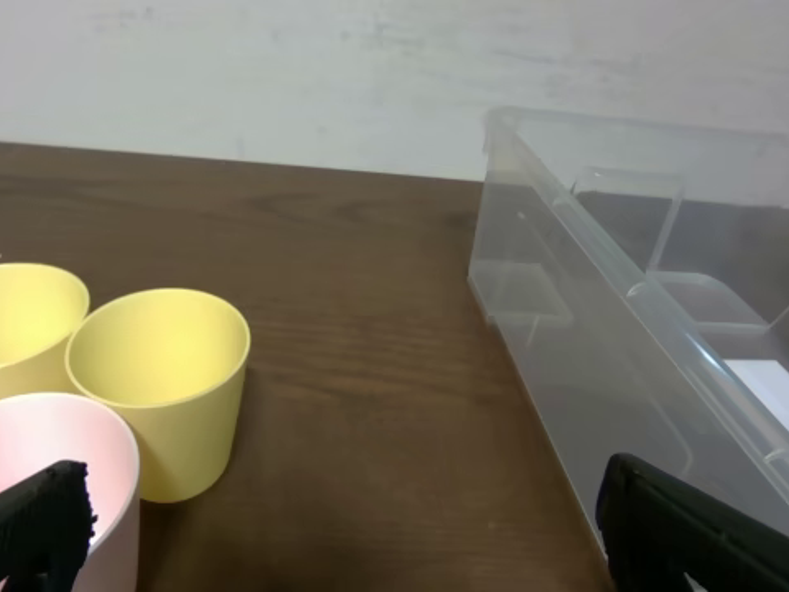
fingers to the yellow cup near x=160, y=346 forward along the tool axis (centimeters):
16
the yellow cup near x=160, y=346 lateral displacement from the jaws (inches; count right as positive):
-4
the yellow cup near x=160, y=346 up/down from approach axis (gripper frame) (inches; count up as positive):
-3
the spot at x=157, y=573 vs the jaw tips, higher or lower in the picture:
lower
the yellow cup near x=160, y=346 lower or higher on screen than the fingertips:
higher
